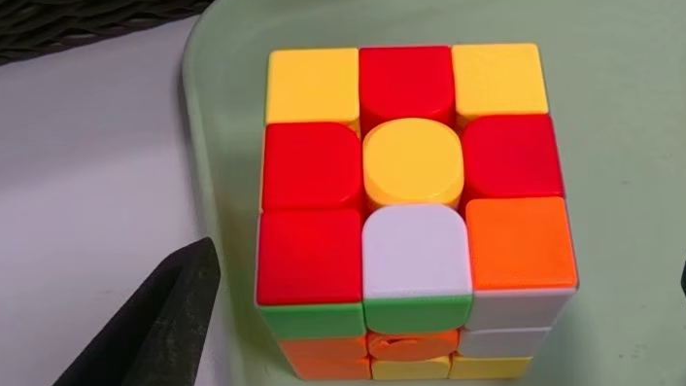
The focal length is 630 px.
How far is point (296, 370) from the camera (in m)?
0.148
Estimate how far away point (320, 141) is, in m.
0.117
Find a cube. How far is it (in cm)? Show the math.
Location: (416, 269)
Edge pixels: (259, 215), (567, 210)
Size in pixels = sqrt((567 - 259)^2 + (215 - 210)^2) = 308 px
Physical size ≈ 5.5 cm
Distance from the camera = focal length * physical size / size in pixels = 630 * 5.5 / 308 = 11.2 cm
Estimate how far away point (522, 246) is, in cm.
10.9
